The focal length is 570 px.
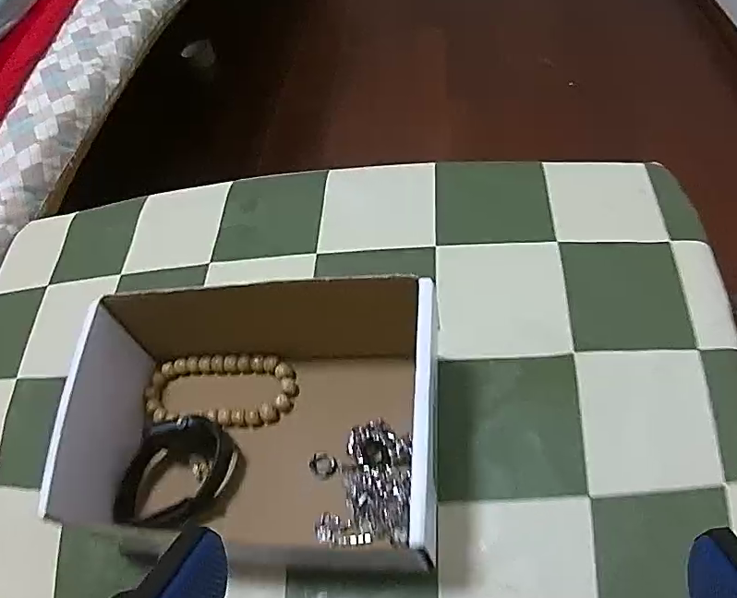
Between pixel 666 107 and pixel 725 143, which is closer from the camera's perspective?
pixel 725 143

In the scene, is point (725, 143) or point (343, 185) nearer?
point (343, 185)

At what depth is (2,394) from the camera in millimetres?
360

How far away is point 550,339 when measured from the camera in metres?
0.309

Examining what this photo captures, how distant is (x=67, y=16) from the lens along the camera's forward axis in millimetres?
691

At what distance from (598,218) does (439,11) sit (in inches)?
50.41

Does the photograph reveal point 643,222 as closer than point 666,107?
Yes

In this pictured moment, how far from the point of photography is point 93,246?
16.61 inches

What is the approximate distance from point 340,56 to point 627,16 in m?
0.782

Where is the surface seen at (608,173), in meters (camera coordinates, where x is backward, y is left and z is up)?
(-0.376, -0.167, 0.094)

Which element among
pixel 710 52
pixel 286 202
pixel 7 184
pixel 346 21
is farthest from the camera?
pixel 346 21

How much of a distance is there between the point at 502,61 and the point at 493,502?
3.914 feet

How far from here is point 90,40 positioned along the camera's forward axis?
67.4 cm

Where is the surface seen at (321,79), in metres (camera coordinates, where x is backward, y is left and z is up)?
(-1.277, 0.122, 0.517)

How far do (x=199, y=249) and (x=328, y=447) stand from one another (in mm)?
181

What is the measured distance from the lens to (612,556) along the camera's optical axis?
23.6 centimetres

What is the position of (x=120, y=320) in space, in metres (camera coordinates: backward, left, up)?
(-0.304, 0.142, -0.009)

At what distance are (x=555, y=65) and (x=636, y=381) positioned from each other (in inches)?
44.32

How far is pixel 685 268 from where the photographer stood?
1.053 feet

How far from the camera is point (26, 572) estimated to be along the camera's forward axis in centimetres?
28.1

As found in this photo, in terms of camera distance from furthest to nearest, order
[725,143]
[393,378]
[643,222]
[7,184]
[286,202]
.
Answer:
[725,143], [7,184], [286,202], [643,222], [393,378]

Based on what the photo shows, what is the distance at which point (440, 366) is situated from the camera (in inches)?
12.27

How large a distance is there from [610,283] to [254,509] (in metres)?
0.243
